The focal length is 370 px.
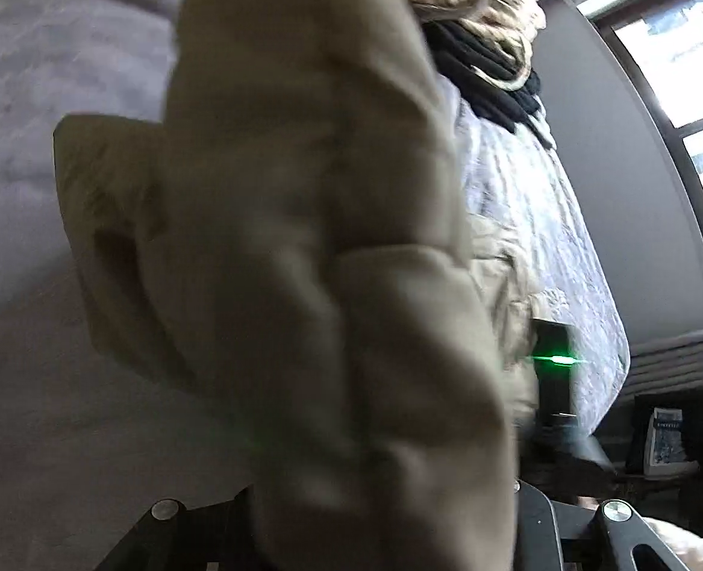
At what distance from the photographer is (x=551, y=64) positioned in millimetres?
1274

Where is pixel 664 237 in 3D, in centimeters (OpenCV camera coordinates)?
(114.4, -21.3, 102.4)

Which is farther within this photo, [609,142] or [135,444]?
[609,142]

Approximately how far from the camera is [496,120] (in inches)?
29.52

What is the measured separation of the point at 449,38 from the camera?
0.590 m

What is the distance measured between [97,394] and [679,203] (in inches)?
64.32

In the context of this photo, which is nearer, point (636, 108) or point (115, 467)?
point (115, 467)

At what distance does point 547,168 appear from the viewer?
0.865m

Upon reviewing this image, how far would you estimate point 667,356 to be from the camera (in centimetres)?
96.3

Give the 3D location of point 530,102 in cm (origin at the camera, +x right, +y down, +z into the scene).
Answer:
(45.7, -50.1, 83.1)

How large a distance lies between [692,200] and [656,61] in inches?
25.94

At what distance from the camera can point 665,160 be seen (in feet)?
3.268

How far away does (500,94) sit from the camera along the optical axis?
27.61 inches

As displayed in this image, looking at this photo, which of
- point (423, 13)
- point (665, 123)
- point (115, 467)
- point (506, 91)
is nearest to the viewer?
point (115, 467)

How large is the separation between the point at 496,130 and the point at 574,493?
746mm

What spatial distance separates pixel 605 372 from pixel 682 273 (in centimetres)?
77.7

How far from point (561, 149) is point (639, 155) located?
0.336m

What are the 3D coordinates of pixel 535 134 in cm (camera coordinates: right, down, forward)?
(49.6, -43.4, 89.4)

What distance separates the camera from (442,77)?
2.086 feet

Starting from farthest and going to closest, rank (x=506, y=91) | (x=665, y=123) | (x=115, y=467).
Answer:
(x=665, y=123) > (x=506, y=91) > (x=115, y=467)

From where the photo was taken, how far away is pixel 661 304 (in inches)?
40.71

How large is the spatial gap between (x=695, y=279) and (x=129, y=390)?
158.1cm
